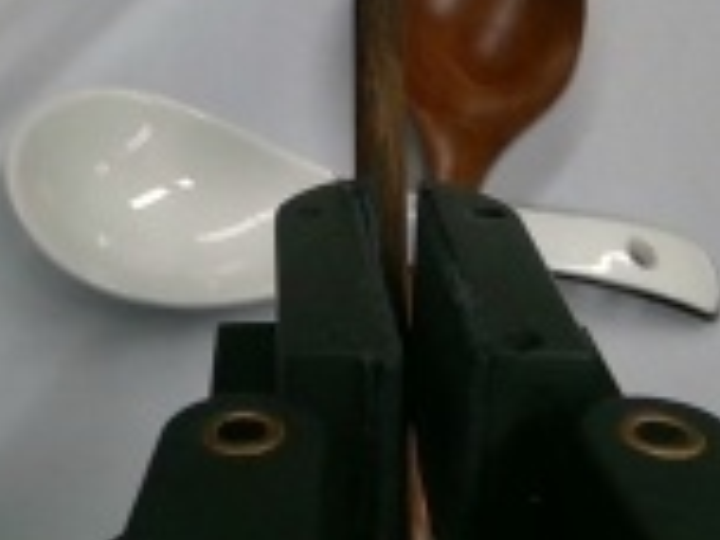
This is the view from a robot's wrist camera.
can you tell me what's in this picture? a black gripper is closing around a long thin brown stick, with a white spoon and a brown wooden spoon lying on a pale surface behind it.
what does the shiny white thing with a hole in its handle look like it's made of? glazed ceramic or porcelain
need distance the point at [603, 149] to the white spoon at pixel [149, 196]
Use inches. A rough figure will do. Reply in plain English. Close to 4 in.
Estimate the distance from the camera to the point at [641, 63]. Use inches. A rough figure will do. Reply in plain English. 9 in, roughly.
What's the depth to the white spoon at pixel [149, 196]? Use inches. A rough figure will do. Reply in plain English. I'd say 7 in.
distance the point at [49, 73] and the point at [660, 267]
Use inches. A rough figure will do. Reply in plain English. Around 5 in.
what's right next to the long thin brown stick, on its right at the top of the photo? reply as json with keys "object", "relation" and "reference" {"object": "brown spoon", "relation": "next to", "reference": "long thin brown stick"}
